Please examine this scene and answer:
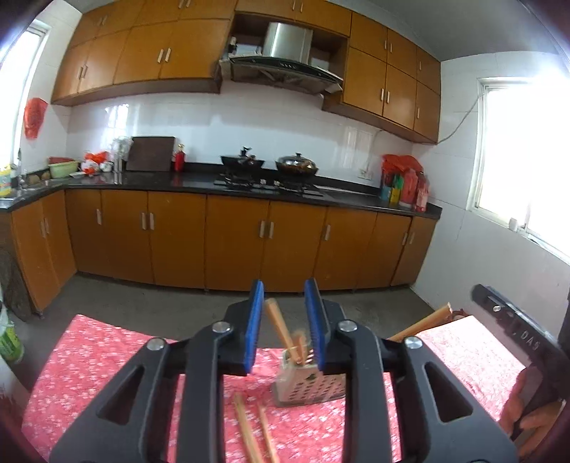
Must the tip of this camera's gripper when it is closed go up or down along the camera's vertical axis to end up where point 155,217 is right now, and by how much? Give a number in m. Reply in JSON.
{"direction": "up", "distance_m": 0.127}

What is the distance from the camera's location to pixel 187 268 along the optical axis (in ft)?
4.463

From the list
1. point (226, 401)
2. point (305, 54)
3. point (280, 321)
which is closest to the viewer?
point (280, 321)

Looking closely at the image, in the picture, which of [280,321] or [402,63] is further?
[402,63]

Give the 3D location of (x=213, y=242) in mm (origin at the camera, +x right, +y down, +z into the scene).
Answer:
(-447, 64, 1336)

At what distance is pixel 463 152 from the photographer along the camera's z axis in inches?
53.54

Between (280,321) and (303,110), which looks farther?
(303,110)

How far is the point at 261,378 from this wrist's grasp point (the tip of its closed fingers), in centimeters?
30.9

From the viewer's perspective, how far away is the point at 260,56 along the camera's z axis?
41.37 inches

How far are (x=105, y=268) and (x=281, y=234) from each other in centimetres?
134.6

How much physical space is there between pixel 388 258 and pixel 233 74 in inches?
76.15

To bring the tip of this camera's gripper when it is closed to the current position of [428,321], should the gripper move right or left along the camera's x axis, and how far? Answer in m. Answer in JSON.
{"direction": "right", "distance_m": 0.171}

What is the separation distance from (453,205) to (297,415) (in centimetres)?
202.1

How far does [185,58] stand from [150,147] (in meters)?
0.778

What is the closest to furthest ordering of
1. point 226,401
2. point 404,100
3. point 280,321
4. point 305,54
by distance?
1. point 280,321
2. point 226,401
3. point 305,54
4. point 404,100

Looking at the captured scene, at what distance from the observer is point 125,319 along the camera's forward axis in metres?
1.026

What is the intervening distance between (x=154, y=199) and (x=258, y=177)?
73.7 centimetres

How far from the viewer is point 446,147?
154.2cm

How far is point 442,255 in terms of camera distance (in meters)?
1.617

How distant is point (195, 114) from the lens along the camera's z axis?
1.509 m

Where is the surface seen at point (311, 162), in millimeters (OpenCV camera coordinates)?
(197, -499, 1507)

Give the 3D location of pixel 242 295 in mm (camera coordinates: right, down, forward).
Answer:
(-305, 462, 1549)

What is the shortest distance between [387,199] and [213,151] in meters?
1.627

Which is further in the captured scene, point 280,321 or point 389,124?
point 389,124

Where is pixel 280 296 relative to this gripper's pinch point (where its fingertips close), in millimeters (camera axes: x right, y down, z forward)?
(-26, 451, 1501)

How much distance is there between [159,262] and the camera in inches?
51.19

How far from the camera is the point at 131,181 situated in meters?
1.170
